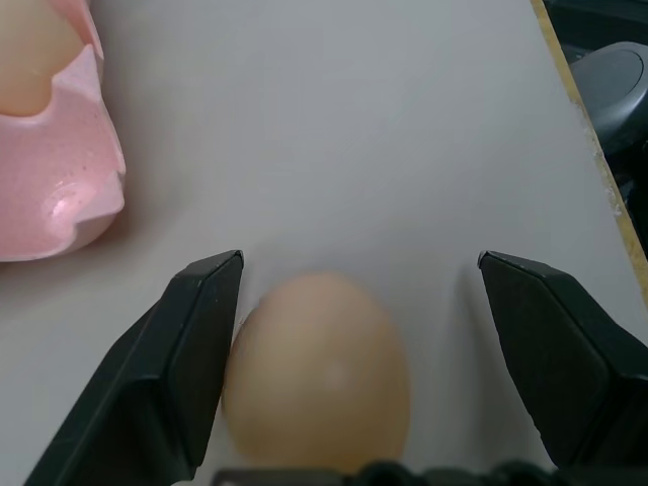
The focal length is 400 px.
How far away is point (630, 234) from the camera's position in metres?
0.112

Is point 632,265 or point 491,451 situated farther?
point 632,265

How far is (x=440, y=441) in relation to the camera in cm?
8.6

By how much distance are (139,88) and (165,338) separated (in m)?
0.113

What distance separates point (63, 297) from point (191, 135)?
62 mm

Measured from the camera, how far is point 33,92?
11.1cm

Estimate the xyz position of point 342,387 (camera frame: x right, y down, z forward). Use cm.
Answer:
(0.3, 2.6, 7.2)

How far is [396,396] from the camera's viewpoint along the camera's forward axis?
8.0 centimetres

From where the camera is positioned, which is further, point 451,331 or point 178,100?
point 178,100

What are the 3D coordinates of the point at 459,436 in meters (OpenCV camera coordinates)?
(0.029, 0.042, 0.087)

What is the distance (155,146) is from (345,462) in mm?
109

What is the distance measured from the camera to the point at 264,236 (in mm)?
112

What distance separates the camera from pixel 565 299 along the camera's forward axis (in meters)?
0.070

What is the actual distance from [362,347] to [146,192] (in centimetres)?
8.3

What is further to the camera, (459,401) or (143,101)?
(143,101)

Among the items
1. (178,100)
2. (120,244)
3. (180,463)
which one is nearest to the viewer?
(180,463)

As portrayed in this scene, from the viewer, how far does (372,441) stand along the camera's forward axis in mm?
73

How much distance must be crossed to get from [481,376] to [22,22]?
0.495 feet

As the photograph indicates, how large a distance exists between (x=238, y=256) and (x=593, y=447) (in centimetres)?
8.2

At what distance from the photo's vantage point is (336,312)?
81mm

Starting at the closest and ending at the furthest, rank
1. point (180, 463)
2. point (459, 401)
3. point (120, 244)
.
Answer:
1. point (180, 463)
2. point (459, 401)
3. point (120, 244)

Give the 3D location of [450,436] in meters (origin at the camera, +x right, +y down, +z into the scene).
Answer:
(0.027, 0.042, 0.087)

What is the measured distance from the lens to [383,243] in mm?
112
